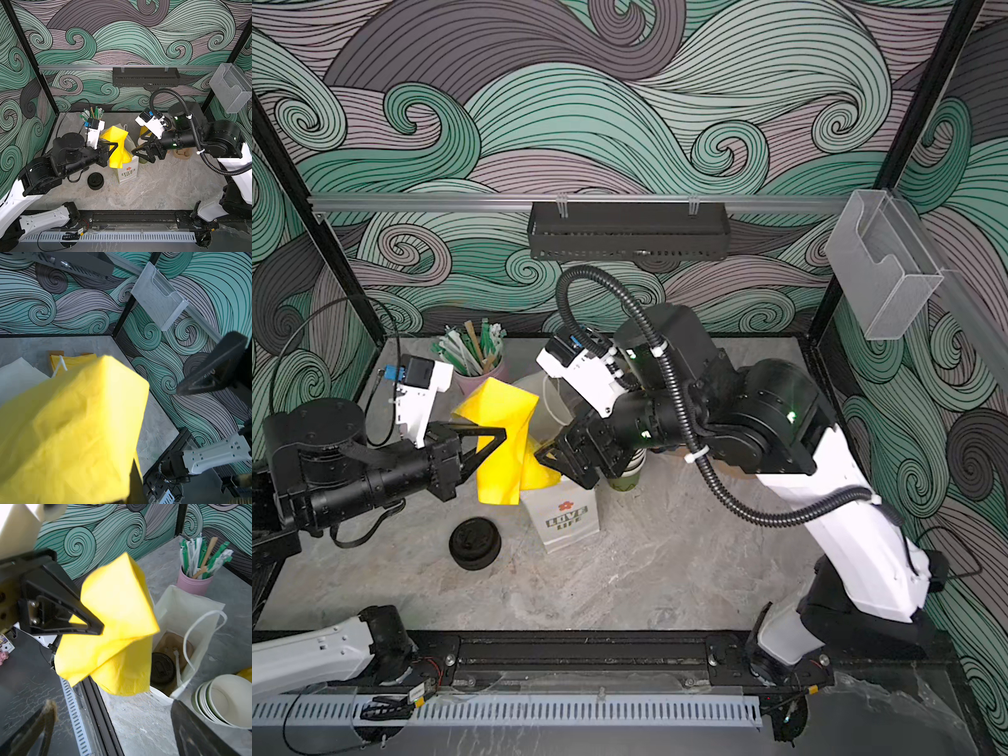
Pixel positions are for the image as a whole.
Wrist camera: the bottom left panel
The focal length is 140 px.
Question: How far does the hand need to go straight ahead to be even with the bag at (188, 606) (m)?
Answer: 0.274m ahead.

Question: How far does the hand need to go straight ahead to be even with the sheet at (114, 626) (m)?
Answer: 0.056m ahead.

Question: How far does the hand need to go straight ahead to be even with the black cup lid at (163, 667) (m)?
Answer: 0.242m ahead.

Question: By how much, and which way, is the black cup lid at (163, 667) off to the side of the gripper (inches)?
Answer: 5.7in right, roughly.

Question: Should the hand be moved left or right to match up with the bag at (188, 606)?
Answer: Right!

